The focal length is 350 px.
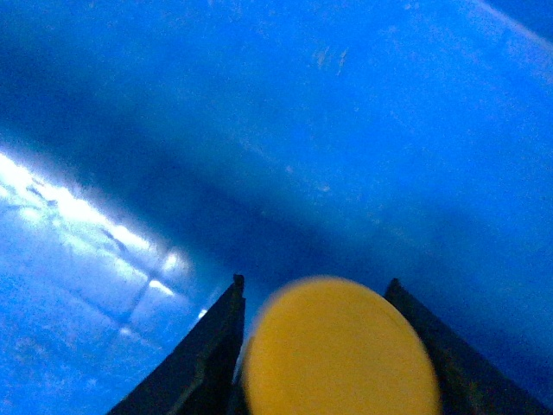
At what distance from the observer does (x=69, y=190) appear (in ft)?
0.435

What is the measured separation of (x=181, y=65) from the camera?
139 mm

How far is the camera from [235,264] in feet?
0.433

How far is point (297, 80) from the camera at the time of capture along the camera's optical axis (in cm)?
14.0

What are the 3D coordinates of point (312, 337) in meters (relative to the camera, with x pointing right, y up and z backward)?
(0.006, -0.024, -0.069)

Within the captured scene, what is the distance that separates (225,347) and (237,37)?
0.121m

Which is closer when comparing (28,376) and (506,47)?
(28,376)

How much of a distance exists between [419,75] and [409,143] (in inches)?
1.16

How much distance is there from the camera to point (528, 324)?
5.22 inches

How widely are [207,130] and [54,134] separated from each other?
60 mm

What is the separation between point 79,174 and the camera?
134 mm

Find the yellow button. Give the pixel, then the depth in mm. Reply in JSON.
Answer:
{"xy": [341, 354], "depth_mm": 67}

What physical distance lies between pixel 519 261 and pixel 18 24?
221 mm

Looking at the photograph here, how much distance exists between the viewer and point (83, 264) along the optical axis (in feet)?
0.424

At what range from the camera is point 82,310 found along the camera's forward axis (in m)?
0.127

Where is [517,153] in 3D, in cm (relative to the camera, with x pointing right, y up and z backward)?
(9.5, 2.5, -14.0)
